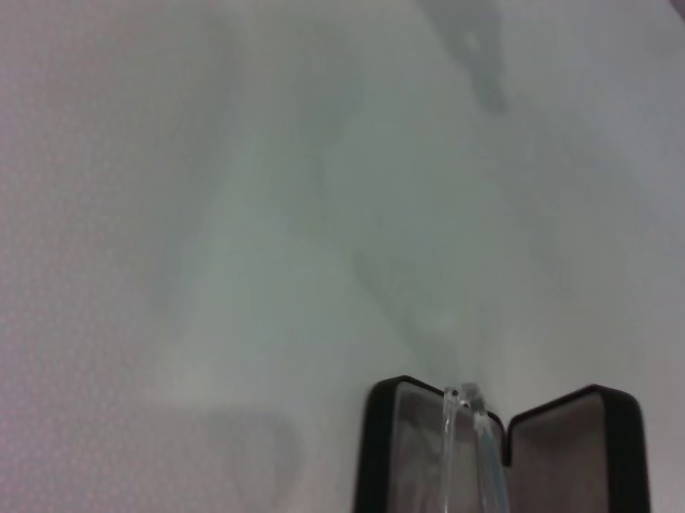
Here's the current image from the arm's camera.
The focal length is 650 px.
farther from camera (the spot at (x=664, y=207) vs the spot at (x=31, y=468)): the spot at (x=664, y=207)
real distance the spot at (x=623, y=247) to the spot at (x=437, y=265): 193 mm
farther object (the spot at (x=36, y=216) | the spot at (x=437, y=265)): the spot at (x=437, y=265)
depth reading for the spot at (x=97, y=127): 187 mm
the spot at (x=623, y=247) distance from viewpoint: 416 mm
